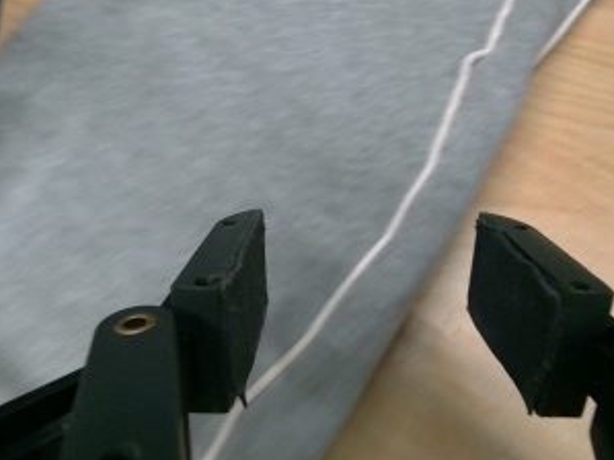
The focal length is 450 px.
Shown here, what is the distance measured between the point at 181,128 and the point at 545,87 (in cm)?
13.5

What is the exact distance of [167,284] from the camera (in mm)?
127

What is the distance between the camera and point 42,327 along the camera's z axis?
0.126 m

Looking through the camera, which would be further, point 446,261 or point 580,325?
point 446,261

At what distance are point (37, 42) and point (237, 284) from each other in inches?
6.89

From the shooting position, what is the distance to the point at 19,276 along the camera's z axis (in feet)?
0.479

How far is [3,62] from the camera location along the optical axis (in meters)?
0.188

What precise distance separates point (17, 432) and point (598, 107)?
0.608 ft

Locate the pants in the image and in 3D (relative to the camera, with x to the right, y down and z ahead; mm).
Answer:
(152,140), at (-55, -32, 163)

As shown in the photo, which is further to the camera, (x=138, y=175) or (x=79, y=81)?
(x=79, y=81)

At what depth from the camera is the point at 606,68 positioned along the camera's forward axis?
16.2 cm

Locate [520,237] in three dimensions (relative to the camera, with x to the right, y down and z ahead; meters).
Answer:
(0.042, 0.001, 0.084)

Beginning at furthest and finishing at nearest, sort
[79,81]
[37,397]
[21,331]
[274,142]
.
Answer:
[79,81], [274,142], [21,331], [37,397]

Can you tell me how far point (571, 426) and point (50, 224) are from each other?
16.8 cm

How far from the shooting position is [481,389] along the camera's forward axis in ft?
0.387

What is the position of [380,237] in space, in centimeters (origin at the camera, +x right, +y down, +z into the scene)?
(2.3, 0.2, 13.5)

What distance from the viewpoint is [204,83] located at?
0.561 feet

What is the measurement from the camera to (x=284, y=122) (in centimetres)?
15.7
